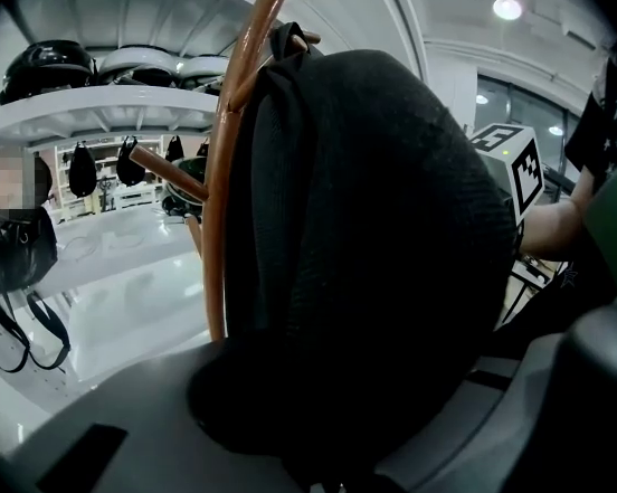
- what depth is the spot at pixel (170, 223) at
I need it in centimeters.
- around 52 cm
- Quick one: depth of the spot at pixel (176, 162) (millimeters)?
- around 583 mm
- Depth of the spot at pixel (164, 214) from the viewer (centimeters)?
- around 56 cm
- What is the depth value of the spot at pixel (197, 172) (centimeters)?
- around 53 cm
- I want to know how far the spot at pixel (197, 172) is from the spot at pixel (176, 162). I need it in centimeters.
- around 20 cm
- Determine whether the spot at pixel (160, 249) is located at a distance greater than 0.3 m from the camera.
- yes
